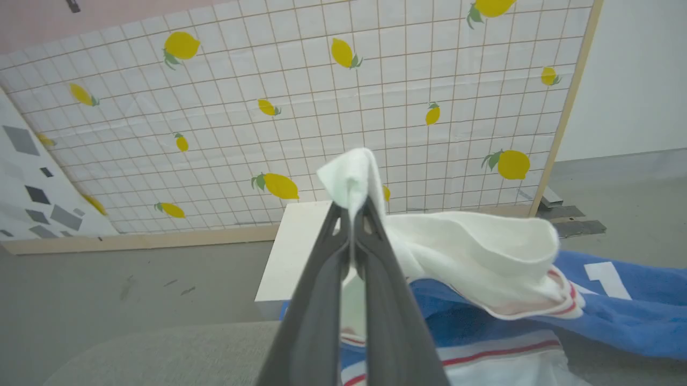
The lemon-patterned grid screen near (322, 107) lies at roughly 58cm from the camera.
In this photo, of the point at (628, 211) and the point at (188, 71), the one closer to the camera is the point at (188, 71).
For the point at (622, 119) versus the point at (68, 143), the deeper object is the point at (622, 119).
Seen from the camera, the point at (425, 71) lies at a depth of 53cm.
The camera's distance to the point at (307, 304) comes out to 6cm.
